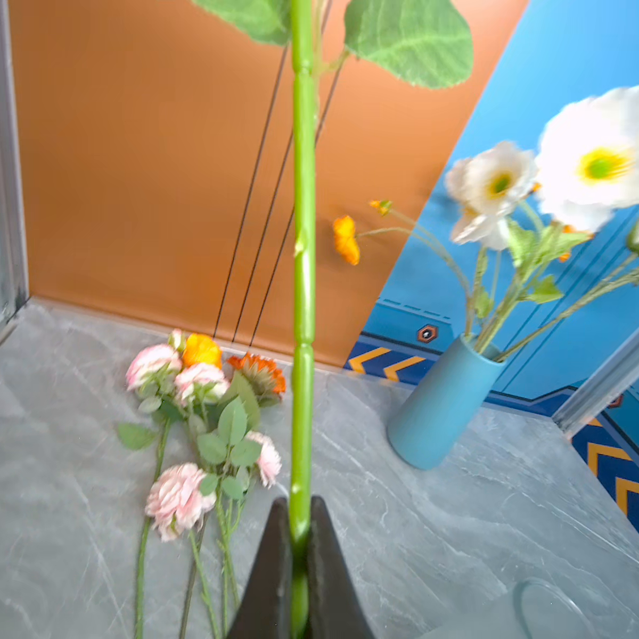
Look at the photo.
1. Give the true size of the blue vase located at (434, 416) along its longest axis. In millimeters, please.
206 millimeters.
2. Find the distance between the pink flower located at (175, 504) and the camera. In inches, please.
14.9 inches.
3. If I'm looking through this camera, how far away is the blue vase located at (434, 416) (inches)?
21.4 inches.
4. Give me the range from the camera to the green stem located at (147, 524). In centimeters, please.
39.4 centimeters.
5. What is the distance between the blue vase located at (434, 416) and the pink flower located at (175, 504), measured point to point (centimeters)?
37.8 centimeters.
